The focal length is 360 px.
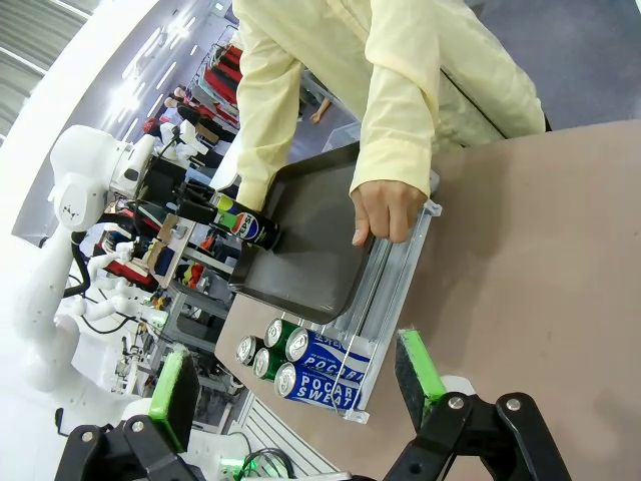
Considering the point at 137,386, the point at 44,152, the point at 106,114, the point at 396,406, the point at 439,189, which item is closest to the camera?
the point at 396,406

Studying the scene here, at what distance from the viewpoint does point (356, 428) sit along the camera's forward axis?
536 millimetres

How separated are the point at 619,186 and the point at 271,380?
22.89 inches

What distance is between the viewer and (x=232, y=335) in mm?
1054

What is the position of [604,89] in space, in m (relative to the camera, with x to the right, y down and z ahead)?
(1.358, -0.762, 1.243)

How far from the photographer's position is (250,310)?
102.1cm

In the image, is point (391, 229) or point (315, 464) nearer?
point (391, 229)

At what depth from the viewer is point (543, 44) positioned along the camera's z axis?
1.66 meters

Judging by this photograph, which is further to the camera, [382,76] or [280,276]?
[280,276]

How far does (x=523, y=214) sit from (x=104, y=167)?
635 mm

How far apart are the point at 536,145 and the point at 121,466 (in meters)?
0.60

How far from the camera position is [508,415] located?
88mm

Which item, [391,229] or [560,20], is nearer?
[391,229]

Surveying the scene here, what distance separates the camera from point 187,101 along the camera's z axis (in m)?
3.96

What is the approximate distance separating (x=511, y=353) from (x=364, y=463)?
27.7 centimetres

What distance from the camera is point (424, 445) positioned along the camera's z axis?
0.266 feet

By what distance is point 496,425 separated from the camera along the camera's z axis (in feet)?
0.30

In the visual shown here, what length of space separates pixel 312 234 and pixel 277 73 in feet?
1.11

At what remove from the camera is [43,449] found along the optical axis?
5.810 feet

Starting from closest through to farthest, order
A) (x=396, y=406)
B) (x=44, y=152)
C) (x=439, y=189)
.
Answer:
(x=396, y=406)
(x=439, y=189)
(x=44, y=152)

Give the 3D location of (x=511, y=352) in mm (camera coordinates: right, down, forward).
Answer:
(233, 126, 394)

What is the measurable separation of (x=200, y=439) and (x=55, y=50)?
4392 millimetres

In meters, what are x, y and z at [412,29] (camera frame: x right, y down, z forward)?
(0.120, -0.287, 0.409)
